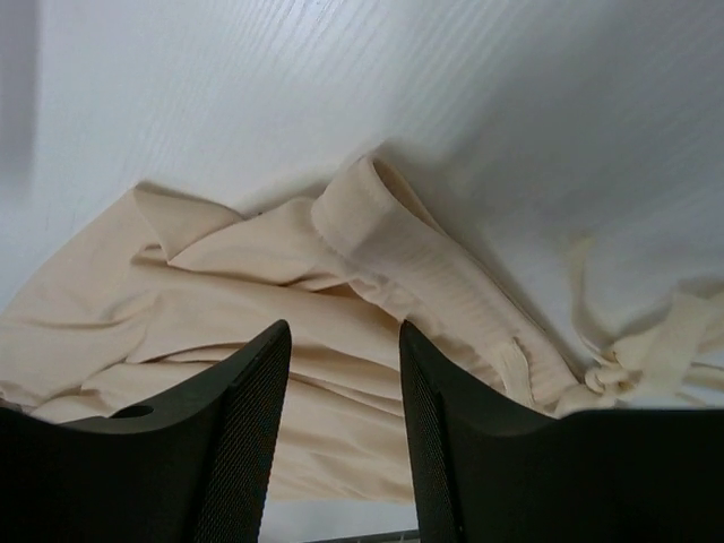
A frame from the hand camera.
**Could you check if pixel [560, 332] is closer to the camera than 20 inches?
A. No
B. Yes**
B

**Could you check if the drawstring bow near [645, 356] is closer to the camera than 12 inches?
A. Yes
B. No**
A

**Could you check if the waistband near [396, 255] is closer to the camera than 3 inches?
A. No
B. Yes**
A

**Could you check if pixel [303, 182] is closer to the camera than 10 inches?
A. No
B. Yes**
B

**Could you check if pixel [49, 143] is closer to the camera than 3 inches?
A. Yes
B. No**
B

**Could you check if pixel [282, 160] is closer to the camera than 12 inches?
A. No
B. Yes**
B

